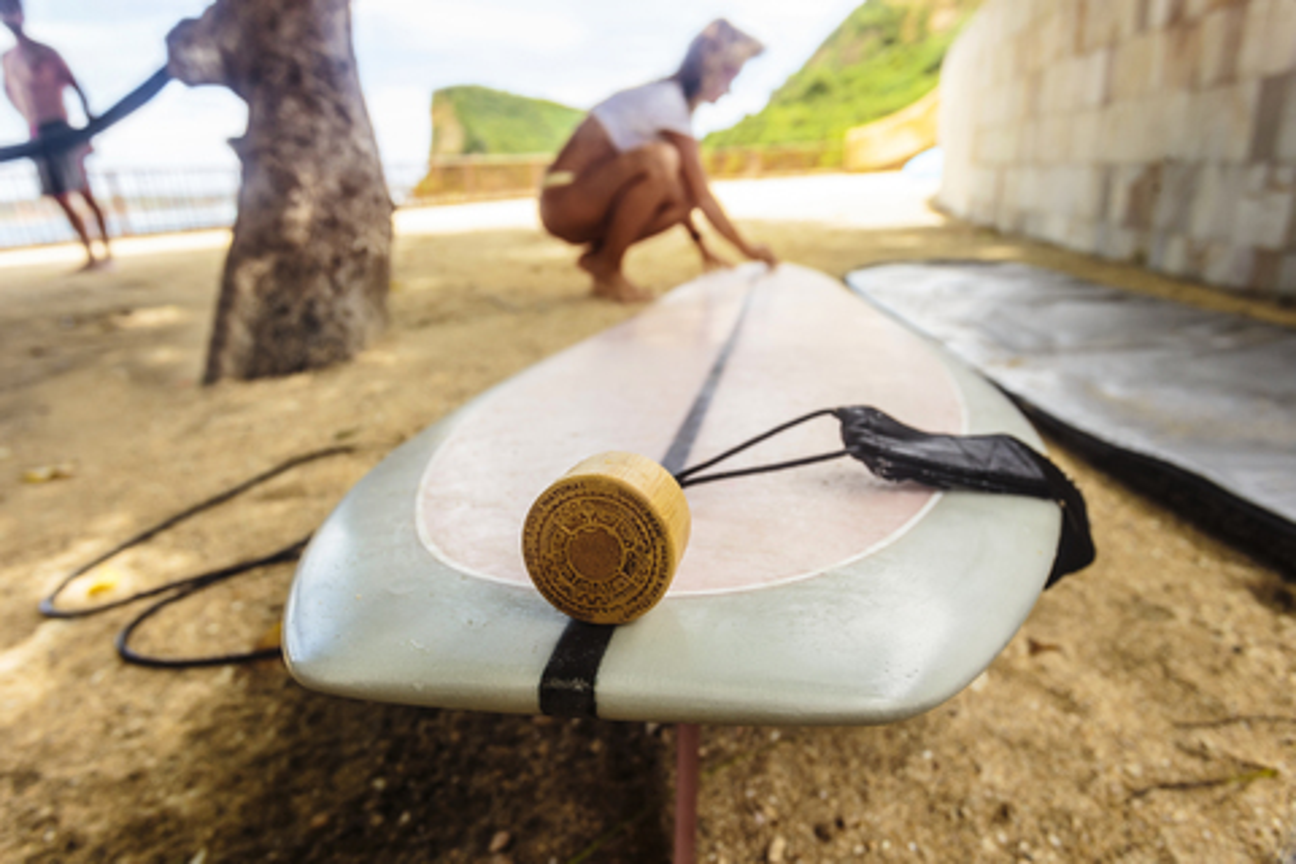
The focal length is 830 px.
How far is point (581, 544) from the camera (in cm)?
41.3
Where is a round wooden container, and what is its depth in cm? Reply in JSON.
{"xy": [606, 538], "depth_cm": 41.1}
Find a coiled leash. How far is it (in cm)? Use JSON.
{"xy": [190, 581], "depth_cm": 90.7}
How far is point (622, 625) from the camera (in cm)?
44.2
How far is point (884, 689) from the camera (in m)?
0.412
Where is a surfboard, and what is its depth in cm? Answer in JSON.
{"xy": [749, 557], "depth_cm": 50.3}
